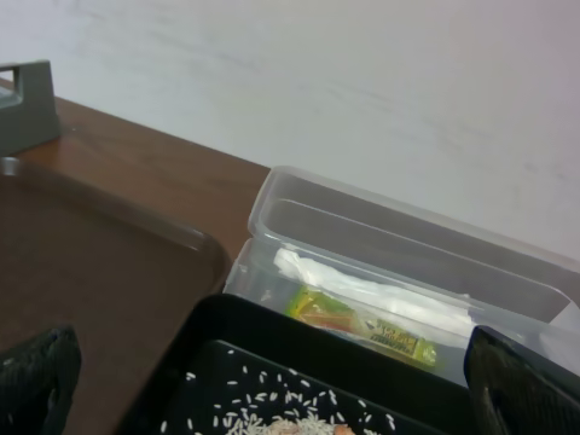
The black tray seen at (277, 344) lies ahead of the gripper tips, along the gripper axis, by 16.2cm.
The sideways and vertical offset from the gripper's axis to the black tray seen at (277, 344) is 0.7cm right and 14.5cm down.
